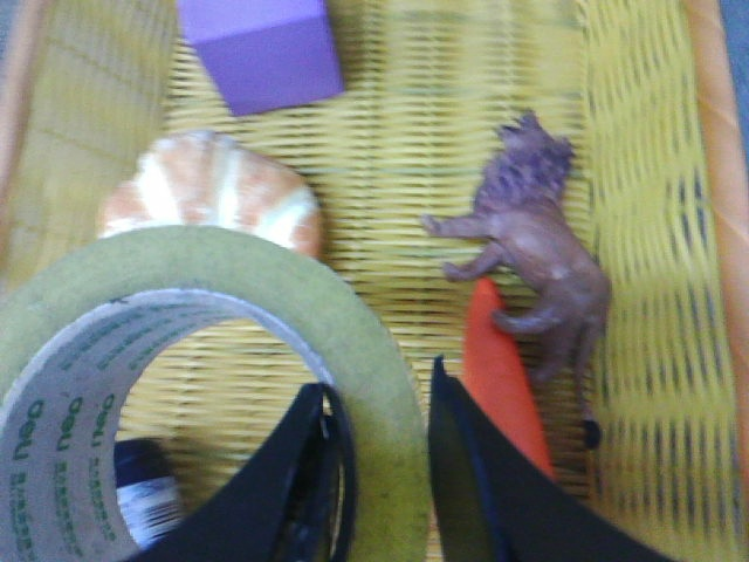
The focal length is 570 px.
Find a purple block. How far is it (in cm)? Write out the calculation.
Pixel: (266, 52)
Endpoints: (201, 59), (331, 35)
Size in the image = √((331 − 201)² + (59 − 35)²) = 132 px
True size ≈ 5.8 cm
Distance from the camera = focal length × true size ÷ size in the image = 570 × 5.8 ÷ 132 = 25.0 cm
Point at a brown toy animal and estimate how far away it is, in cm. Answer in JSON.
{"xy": [516, 213], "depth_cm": 24.4}
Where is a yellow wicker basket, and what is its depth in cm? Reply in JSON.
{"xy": [105, 79], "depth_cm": 28.3}
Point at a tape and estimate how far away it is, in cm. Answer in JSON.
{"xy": [87, 324], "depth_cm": 12.6}
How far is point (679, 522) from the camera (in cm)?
20.0
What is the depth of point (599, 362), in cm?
24.9
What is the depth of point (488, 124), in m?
0.294
